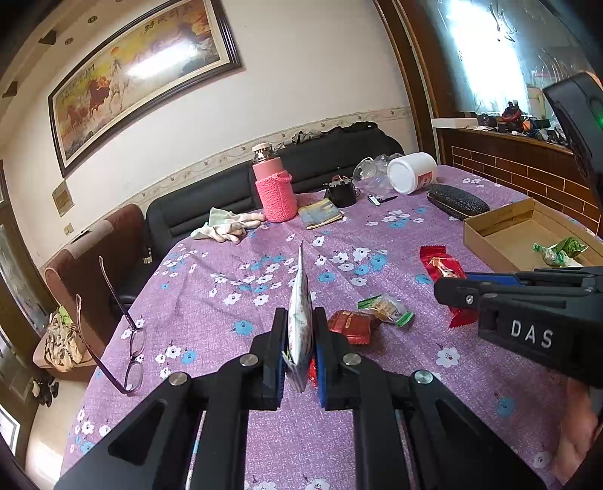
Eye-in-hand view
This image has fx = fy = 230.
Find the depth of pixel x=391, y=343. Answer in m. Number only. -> 0.196
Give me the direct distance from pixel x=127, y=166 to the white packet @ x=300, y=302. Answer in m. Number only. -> 2.006
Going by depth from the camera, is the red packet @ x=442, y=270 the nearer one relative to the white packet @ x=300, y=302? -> no
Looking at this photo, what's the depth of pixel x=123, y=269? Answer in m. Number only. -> 1.164
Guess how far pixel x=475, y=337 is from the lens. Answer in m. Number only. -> 0.161
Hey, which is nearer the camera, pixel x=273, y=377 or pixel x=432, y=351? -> pixel x=273, y=377
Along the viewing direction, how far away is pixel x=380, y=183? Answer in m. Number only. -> 0.510
